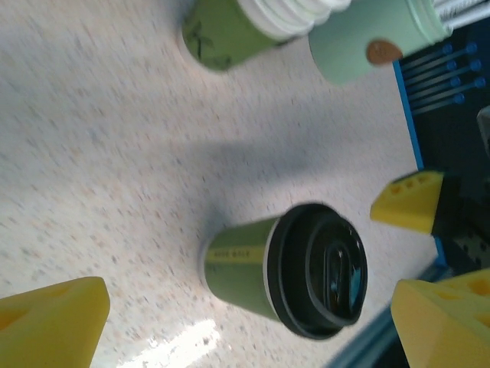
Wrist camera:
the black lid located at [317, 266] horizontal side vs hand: right
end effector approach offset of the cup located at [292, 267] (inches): 2.5
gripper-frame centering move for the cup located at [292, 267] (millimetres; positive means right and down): [25, 49]
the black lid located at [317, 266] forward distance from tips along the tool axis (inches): 2.8
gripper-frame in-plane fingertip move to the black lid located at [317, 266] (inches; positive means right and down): [1.6, 2.1]
